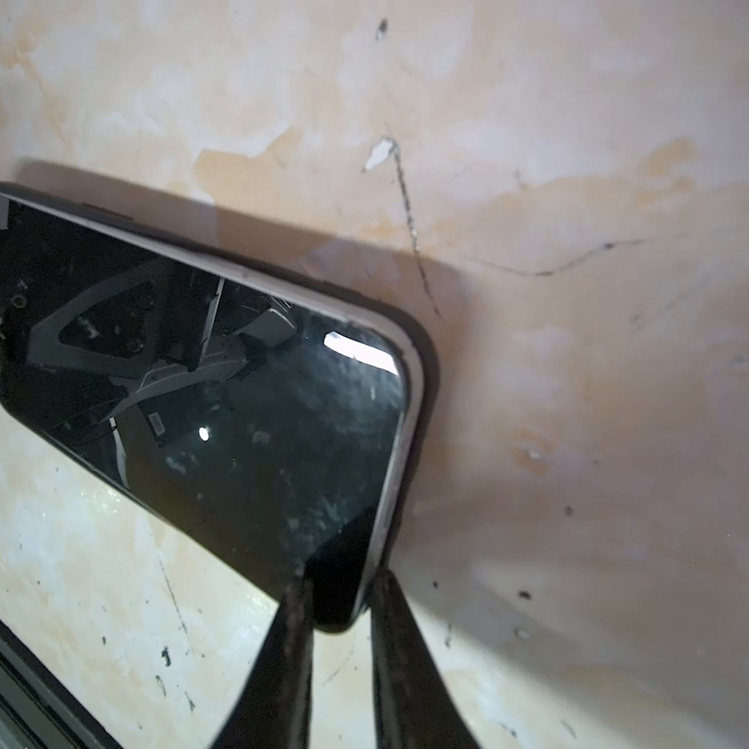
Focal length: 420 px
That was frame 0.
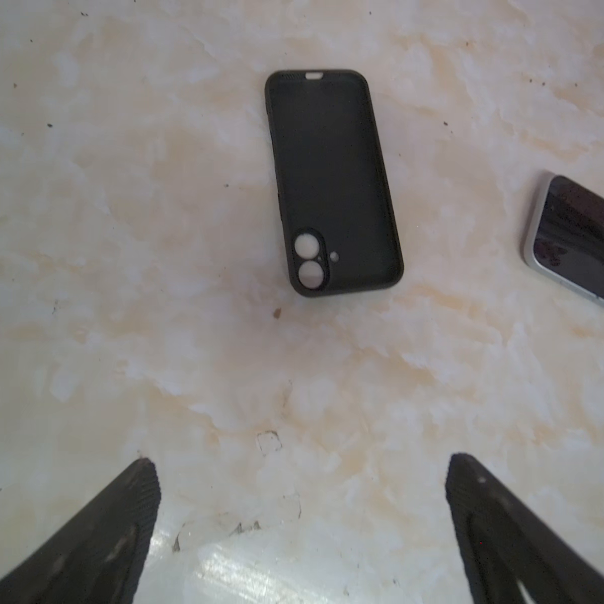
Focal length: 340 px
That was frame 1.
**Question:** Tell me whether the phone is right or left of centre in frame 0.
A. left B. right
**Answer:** A

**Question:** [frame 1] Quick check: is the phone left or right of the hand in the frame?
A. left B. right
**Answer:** B

